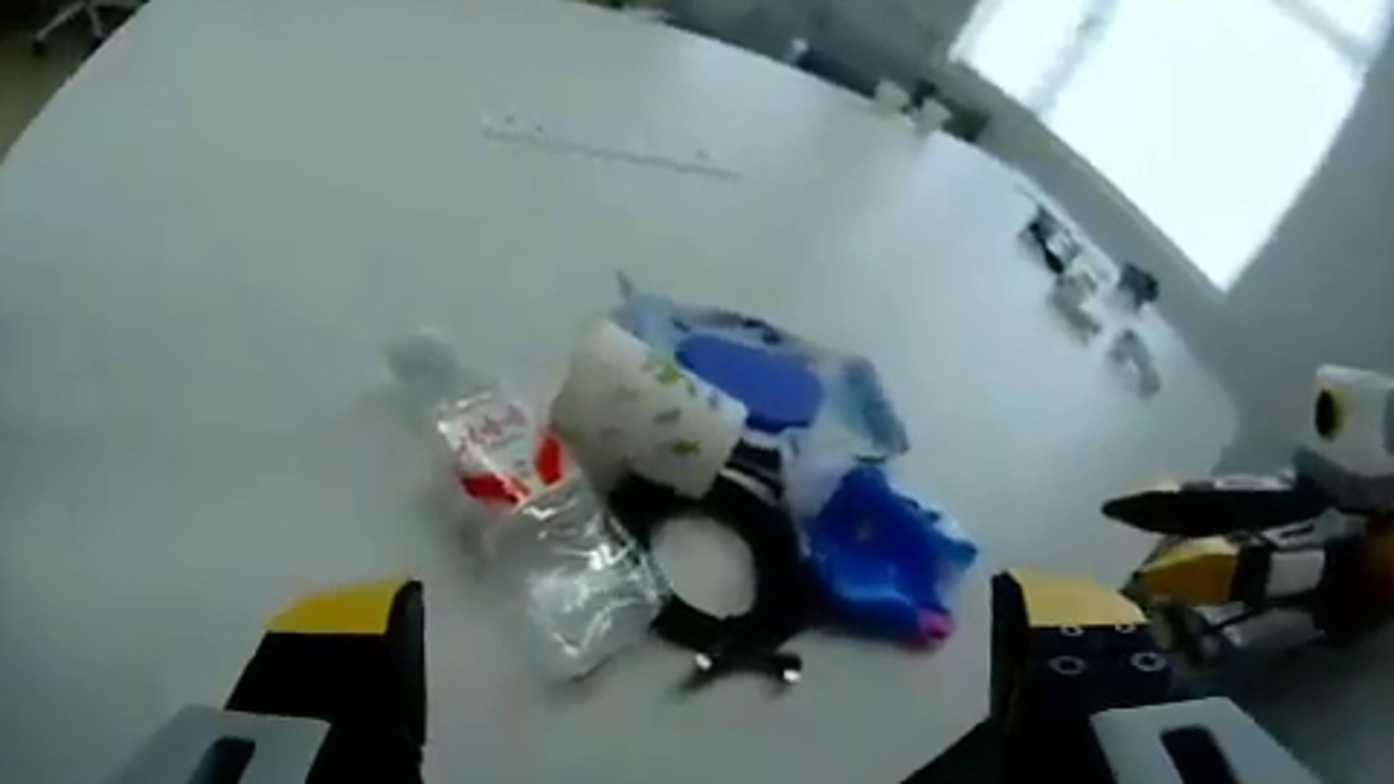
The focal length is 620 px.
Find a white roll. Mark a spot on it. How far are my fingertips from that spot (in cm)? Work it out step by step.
Where the fingertips would meet: pixel (675, 560), depth ≈ 12.4 cm
White roll: pixel (631, 407), depth ≈ 26.8 cm
Forward = object depth − fingertip depth = 26.8 − 12.4 = 14.4 cm
Right of the fingertips ≈ -2.2 cm
Down from the fingertips ≈ -1.3 cm
Distance = √(forward² + right² + down²) = √(14.4² + (-2.2)² + (-1.3)²) = 14.6 cm
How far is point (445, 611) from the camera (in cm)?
22.5
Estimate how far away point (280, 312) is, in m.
0.291
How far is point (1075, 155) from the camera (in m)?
2.162
